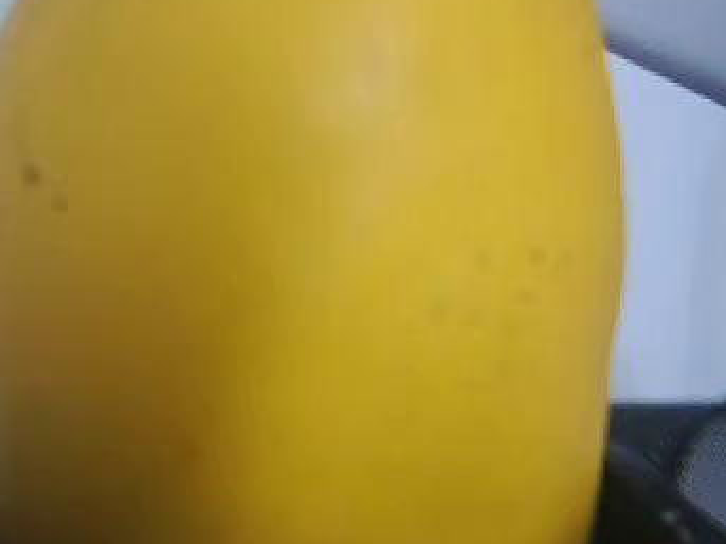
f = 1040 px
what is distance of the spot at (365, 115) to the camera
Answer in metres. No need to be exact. About 0.08 m.
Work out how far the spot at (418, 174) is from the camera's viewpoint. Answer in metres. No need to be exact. About 0.08 m.
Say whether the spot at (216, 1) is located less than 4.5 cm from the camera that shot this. No.
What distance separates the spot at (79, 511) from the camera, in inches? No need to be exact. About 3 in.
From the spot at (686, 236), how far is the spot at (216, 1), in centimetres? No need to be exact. About 41 cm.
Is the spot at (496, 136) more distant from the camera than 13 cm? No.
